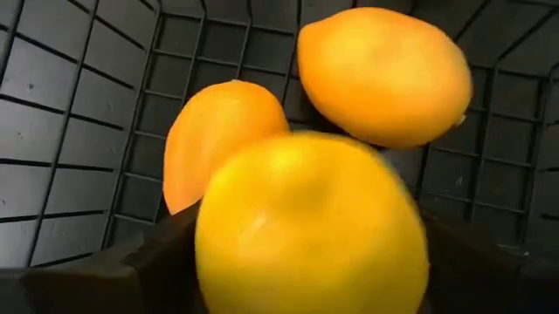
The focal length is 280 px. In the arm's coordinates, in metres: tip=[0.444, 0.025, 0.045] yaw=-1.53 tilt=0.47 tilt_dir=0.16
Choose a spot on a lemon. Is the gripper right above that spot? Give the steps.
Lemon: at (311, 228)
Spot straight below the gripper: (307, 208)
Error right in the picture: about 0.000 m
Error up in the picture: about -0.003 m
Picture right, in the arm's axes = (cos(yaw), sin(yaw)) = (cos(-1.53), sin(-1.53)) = (0.041, -0.999)
Picture up, in the arm's axes = (-sin(yaw), cos(yaw)) = (0.999, 0.041)
Move = error right * picture right + error up * picture up = 0.000 * (0.041, -0.999) + (-0.003) * (0.999, 0.041) = (-0.003, 0.000) m
Goal = tip + move = (0.444, 0.025) + (-0.003, 0.000) = (0.441, 0.025) m
Distance to move = sqrt((-0.003)^2 + 0.000^2) = 0.003 m
Lined up (within 0.02 m)? 0.003 < 0.02, so yes
